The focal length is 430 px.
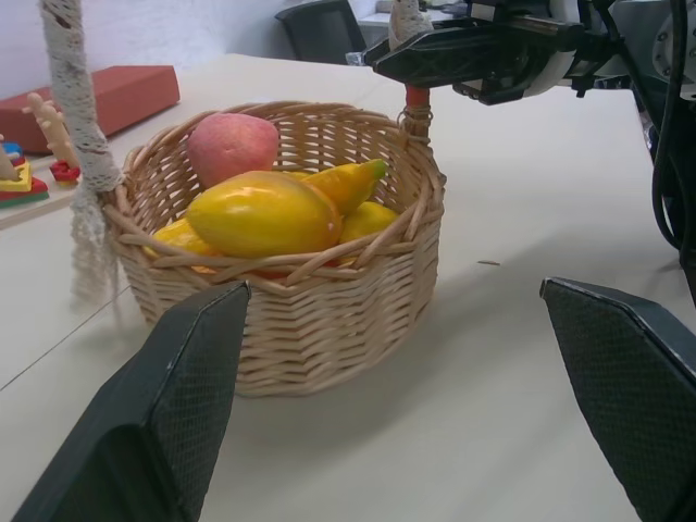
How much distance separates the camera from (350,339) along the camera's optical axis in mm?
220

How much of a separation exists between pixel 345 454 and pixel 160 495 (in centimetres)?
16.8

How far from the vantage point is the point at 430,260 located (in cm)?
24.7

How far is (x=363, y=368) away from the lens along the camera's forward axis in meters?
0.235

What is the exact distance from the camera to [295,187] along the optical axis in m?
0.218

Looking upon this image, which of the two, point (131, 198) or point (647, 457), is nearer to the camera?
point (647, 457)

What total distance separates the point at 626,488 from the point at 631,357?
2.4 cm

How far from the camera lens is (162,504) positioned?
0.062m

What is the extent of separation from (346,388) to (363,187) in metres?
0.124

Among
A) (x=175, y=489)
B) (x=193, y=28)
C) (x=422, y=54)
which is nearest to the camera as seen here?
(x=175, y=489)

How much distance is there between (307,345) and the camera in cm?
21.4

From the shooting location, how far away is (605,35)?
0.241 meters

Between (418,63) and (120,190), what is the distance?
171mm

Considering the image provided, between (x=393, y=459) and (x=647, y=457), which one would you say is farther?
(x=393, y=459)

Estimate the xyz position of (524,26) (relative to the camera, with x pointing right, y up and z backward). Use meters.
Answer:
(0.086, 0.115, -0.207)

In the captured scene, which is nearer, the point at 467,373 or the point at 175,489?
the point at 175,489

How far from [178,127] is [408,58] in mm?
172

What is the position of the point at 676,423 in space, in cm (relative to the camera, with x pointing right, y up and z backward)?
(4.8, -2.4, -6.2)

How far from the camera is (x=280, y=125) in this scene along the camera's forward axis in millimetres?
336

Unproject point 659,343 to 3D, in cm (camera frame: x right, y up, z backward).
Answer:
(4.8, -1.3, -6.5)

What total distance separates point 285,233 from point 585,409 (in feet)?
0.478

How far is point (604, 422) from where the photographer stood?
0.260 ft

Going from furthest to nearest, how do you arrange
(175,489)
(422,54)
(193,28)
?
(193,28) → (422,54) → (175,489)
